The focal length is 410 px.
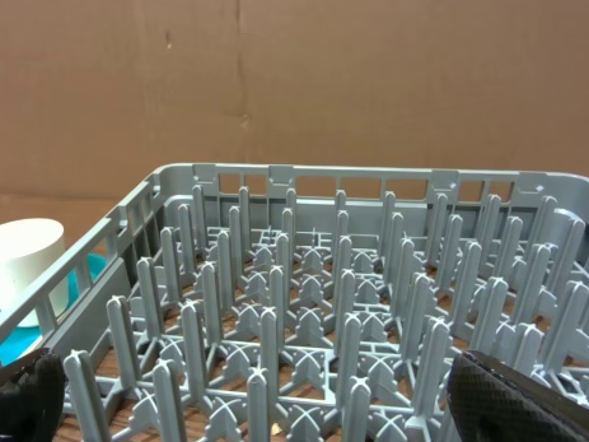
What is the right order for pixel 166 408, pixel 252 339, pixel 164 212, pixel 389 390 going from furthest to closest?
1. pixel 164 212
2. pixel 252 339
3. pixel 389 390
4. pixel 166 408

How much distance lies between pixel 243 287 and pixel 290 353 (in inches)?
4.53

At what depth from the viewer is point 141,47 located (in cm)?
55.1

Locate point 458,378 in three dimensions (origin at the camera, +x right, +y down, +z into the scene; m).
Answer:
(0.036, 0.035, 0.095)

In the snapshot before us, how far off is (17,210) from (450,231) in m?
0.627

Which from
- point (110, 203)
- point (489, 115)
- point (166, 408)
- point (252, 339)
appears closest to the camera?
point (166, 408)

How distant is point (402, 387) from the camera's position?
1.053ft

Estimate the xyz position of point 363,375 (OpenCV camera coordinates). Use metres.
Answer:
(0.052, 0.118, 0.323)

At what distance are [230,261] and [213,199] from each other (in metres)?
0.122

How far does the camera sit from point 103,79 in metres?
0.575

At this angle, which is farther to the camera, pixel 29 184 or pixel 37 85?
pixel 29 184

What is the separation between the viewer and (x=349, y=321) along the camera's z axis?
0.254 m

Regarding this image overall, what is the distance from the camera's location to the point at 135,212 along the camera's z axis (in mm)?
413

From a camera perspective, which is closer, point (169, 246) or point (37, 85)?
point (169, 246)

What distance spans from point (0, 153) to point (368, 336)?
0.655 m

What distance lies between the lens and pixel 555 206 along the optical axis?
47.0cm

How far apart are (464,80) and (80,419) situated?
541mm

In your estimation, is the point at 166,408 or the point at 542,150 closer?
the point at 166,408

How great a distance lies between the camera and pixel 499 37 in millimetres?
511

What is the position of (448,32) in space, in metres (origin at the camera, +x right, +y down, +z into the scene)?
(0.184, -0.227, 0.513)

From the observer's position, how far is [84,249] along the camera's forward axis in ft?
1.048

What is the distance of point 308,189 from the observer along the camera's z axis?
1.815ft

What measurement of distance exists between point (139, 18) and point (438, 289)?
0.505m
